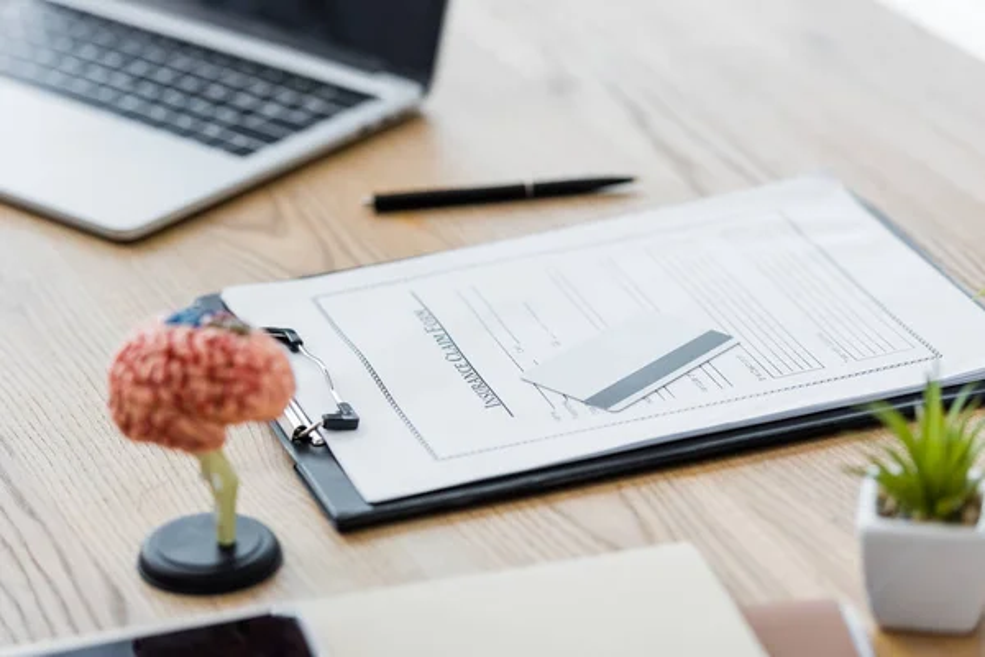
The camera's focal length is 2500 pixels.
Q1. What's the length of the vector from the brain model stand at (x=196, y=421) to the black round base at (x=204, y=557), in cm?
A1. around 8.0 cm

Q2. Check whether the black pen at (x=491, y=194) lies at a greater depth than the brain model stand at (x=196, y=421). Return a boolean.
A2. true

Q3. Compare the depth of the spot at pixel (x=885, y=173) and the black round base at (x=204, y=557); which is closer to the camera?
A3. the black round base at (x=204, y=557)

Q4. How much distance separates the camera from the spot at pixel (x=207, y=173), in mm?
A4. around 1312 mm

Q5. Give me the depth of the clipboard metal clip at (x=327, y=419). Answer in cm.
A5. around 106.7 cm

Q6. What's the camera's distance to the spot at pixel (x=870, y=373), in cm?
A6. around 110.6 cm

